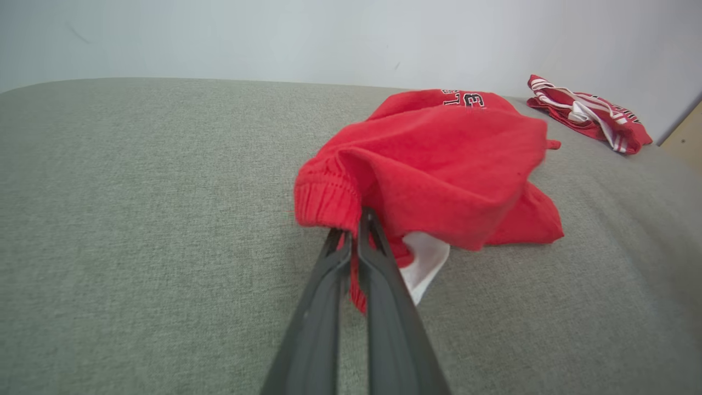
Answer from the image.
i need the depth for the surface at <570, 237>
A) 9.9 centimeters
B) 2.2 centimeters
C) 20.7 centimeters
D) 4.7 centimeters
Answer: C)
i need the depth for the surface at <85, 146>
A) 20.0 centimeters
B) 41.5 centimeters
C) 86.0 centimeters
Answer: A)
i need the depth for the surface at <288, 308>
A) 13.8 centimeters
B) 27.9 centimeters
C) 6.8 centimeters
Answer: A)
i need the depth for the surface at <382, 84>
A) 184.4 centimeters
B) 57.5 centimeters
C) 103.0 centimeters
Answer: B)
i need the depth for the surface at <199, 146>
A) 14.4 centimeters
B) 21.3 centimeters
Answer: B)
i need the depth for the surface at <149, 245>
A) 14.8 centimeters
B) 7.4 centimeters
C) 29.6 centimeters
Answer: A)
